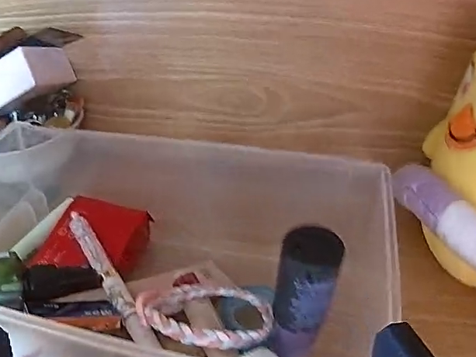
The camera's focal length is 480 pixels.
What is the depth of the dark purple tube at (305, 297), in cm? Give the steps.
True span ≈ 2.4 cm
Edges: (275, 290), (330, 304)
Span in pixels = √((330 − 275)² + (304 − 290)²) = 57 px
Distance = focal length × true span / span in pixels = 480 × 2.4 / 57 = 20.2 cm
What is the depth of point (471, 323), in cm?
25.4
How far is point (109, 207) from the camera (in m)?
0.319
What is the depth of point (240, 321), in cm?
24.9
